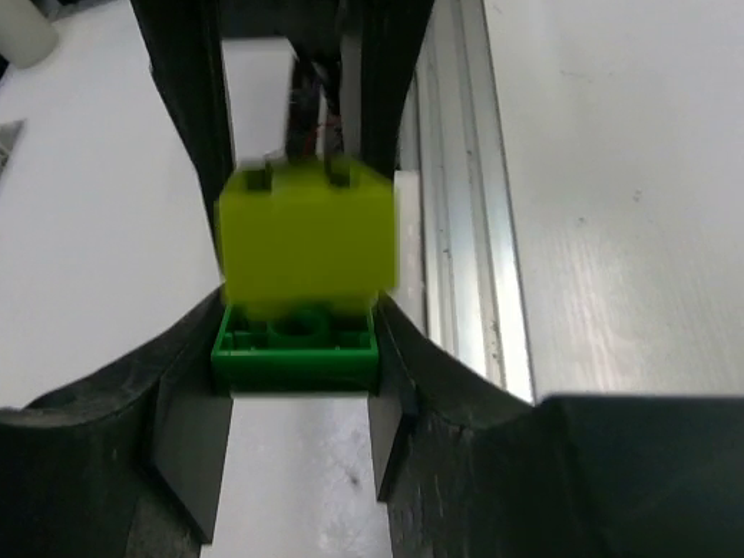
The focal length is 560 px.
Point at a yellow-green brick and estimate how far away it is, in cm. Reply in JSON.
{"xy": [306, 230], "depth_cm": 9.9}
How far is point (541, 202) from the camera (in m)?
0.408
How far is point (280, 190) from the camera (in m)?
0.101
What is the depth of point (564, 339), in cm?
35.3
